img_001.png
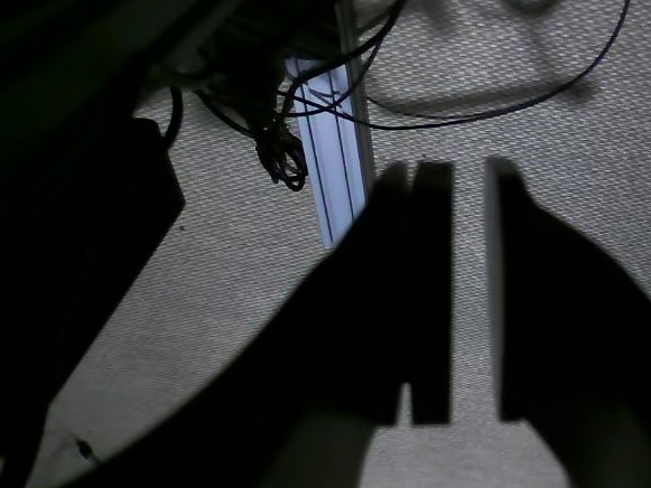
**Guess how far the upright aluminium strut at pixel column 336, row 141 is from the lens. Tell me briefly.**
It's about 65.2 centimetres away.

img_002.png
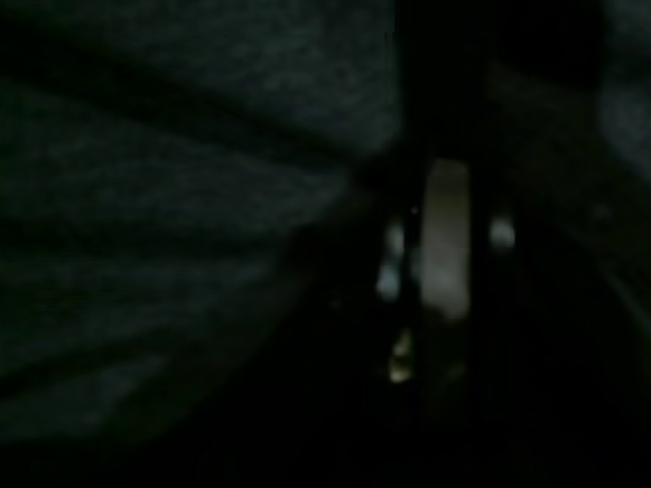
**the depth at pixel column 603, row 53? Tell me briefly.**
Approximately 9.8 centimetres.

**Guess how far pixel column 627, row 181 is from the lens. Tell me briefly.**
Pixel column 627, row 181 sits about 10.2 centimetres away.

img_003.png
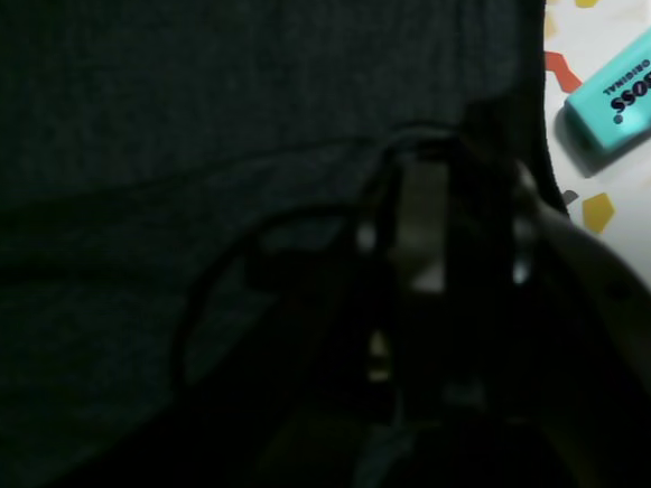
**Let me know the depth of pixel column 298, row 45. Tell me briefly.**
I'd estimate 19.7 centimetres.

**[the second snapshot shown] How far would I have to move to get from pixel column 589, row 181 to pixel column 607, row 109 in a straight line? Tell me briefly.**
Just about 1.3 centimetres.

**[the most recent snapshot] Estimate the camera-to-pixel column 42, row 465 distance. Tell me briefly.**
22.6 centimetres, roughly.

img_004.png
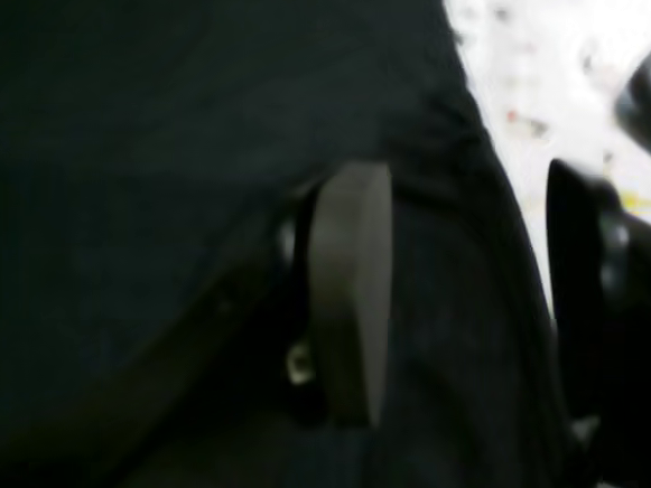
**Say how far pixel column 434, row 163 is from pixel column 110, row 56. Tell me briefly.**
~12.2 centimetres

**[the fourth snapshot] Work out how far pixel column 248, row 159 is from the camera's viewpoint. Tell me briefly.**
Looks like 23.5 centimetres.

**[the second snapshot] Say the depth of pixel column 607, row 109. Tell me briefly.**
I'd estimate 10.0 centimetres.

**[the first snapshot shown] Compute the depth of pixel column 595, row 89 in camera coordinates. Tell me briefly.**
Approximately 55.8 centimetres.

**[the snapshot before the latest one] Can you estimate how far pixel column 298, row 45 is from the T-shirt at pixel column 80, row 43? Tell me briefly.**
Looks like 6.7 centimetres.

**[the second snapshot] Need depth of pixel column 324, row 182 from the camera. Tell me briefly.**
10.9 centimetres.

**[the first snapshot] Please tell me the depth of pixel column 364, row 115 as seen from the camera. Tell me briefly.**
Pixel column 364, row 115 sits about 62.8 centimetres away.

